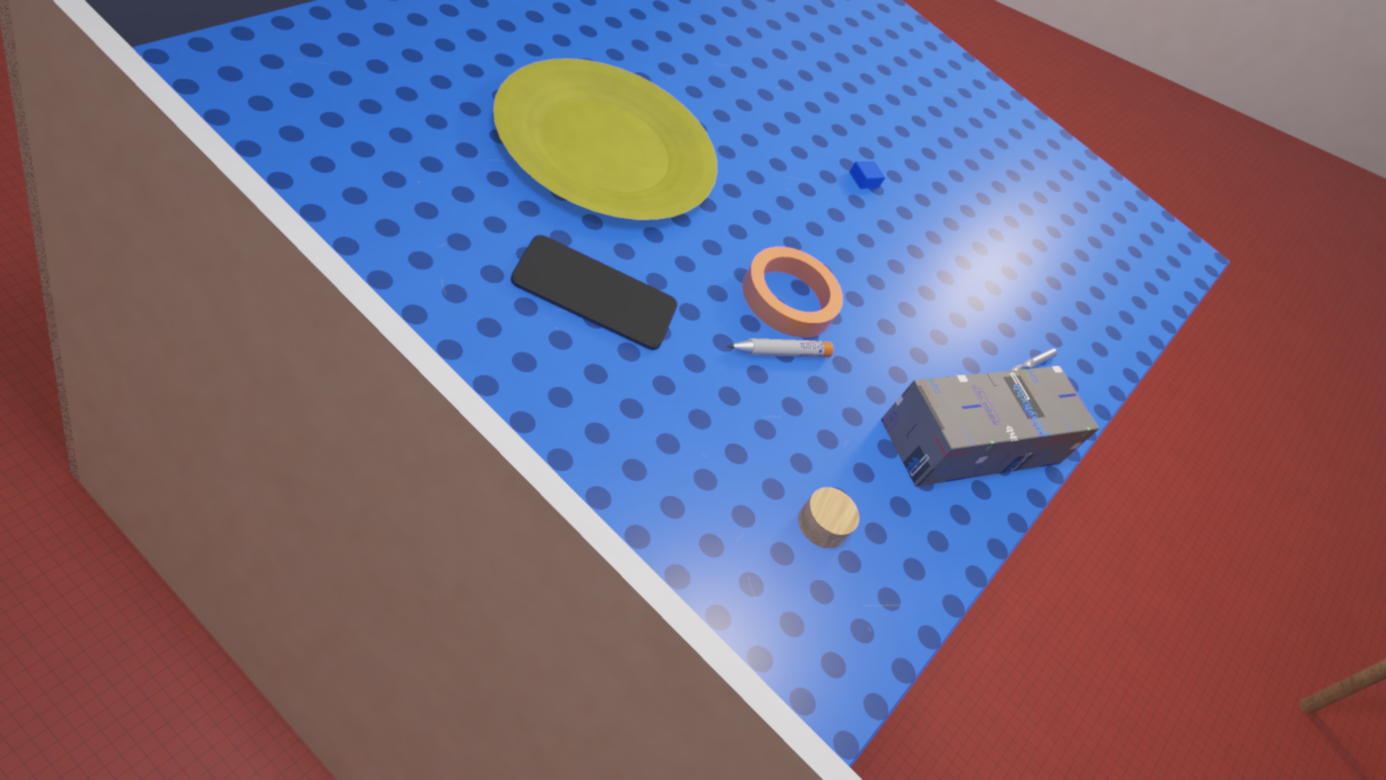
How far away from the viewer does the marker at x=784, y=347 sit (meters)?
Around 1.047 metres
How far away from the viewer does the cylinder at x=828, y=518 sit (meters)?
Around 0.922 metres
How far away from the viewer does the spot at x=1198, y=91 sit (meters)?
Around 3.485 metres
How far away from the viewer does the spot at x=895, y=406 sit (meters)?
Around 1.032 metres
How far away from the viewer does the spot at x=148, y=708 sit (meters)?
Around 1.296 metres
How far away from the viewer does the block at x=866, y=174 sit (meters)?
Around 1.269 metres
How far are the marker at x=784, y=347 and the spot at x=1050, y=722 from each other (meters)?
Around 1.057 metres
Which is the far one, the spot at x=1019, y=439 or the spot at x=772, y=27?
The spot at x=772, y=27
